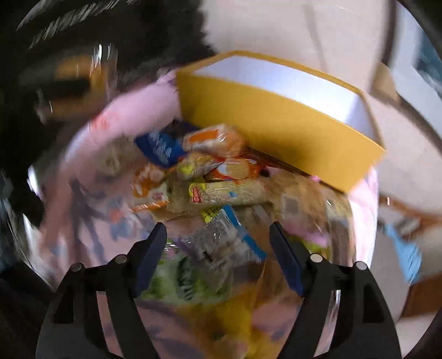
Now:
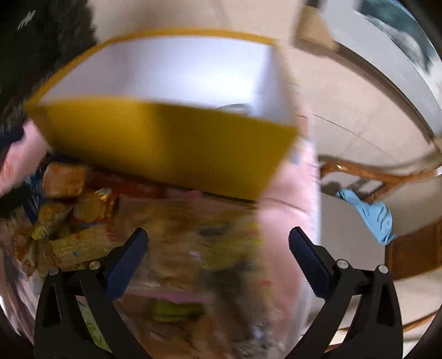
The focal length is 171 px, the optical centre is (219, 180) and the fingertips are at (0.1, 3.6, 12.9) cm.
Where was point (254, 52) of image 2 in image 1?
[346, 95]
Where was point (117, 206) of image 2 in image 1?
[266, 171]
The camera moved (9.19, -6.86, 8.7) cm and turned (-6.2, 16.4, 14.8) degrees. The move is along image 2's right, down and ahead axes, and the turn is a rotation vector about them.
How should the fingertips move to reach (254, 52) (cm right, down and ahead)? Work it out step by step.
Match in image 1: (346, 95)
Lens distortion: too large to triangulate
Depth by eye ≈ 21.3 cm
Right of the camera ≈ 5.7 cm
Down from the camera ≈ -20.8 cm
From the fingertips = (right, down, depth) − fingertips = (5.7, -20.8, 21.3) − (0.1, 3.6, 12.9) = (5.6, -24.4, 8.4) cm
Between the fingers? no
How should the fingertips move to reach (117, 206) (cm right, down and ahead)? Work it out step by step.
Match in image 1: (266, 171)
Lens distortion: too large to triangulate
Depth by eye ≈ 15.3 cm
Right of the camera ≈ -10.5 cm
Down from the camera ≈ 2.6 cm
From the fingertips = (right, down, depth) − fingertips = (-10.5, 2.6, 15.3) − (0.1, 3.6, 12.9) = (-10.6, -1.0, 2.4) cm
Between the fingers? no
